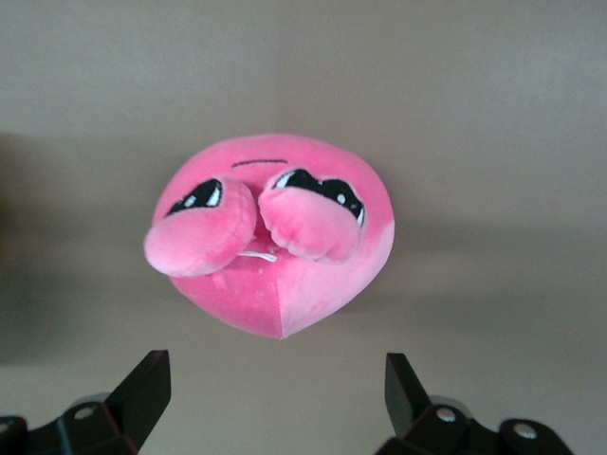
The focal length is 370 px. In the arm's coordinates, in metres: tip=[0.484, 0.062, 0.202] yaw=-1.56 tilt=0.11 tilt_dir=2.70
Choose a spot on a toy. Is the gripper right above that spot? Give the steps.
Toy: at (272, 227)
Going straight down, the gripper lands at: (291, 308)
Gap right in the picture ≈ -0.005 m
Gap up in the picture ≈ 0.056 m
Picture right, in the arm's axes = (cos(yaw), sin(yaw)) = (cos(-1.56), sin(-1.56)) = (0.011, -1.000)
Picture up, in the arm's axes = (-sin(yaw), cos(yaw)) = (1.000, 0.011)
Move = gap right × picture right + gap up × picture up = -0.005 × (0.011, -1.000) + 0.056 × (1.000, 0.011) = (0.056, 0.006) m
Target = tip + move = (0.484, 0.062) + (0.056, 0.006) = (0.540, 0.068) m
Distance to move = √(0.056² + 0.006²) = 0.056 m
Lined up (within 0.02 m)? 0.056 ≥ 0.02, so no
